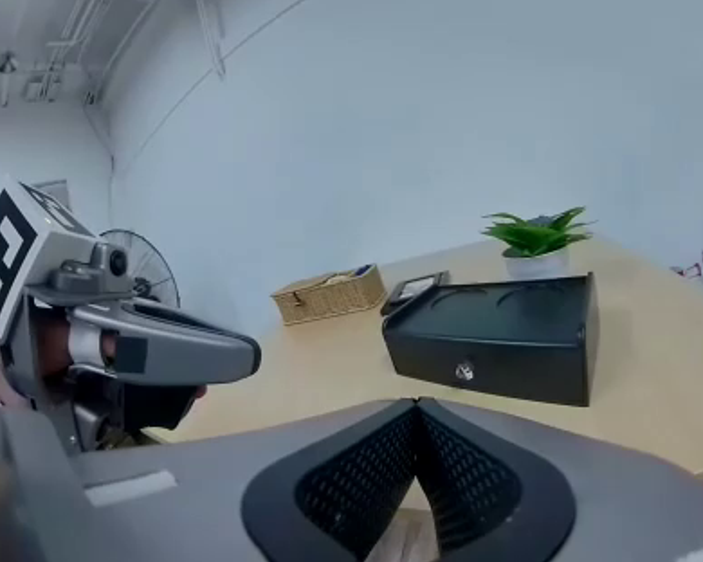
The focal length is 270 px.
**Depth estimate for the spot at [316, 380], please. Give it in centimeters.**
44.5 cm.

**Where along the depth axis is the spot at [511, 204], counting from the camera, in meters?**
0.883 m.

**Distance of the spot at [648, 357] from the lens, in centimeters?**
16.8 cm.

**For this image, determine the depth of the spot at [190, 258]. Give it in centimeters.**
181.2 cm.

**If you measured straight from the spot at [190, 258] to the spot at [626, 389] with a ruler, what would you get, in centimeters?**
214.3 cm.

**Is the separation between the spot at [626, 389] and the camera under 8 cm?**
No.

